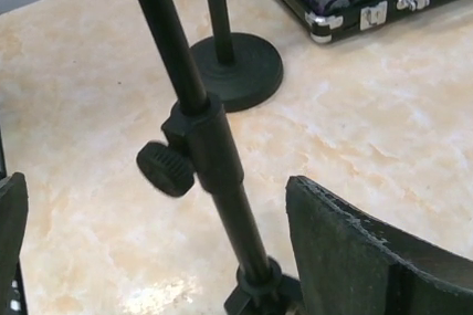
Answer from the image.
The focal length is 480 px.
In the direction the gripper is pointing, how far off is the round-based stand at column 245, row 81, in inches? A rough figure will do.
Estimated 10 in.
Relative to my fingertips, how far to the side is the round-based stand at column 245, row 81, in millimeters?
Should be 78 mm right.
